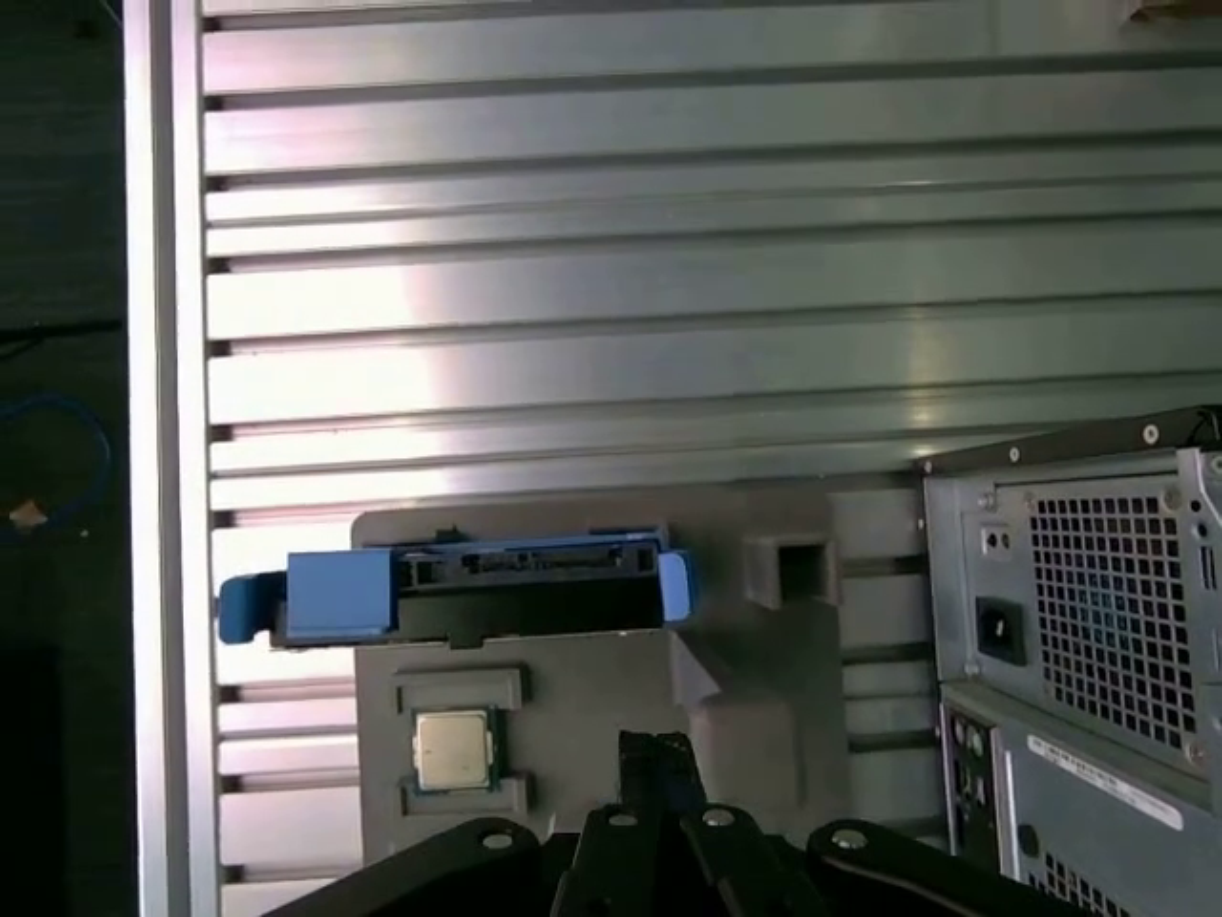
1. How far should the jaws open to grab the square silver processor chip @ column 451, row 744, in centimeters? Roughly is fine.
I'd estimate 3 centimeters.
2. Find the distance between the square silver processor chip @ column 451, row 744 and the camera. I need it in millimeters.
Looks like 319 millimeters.
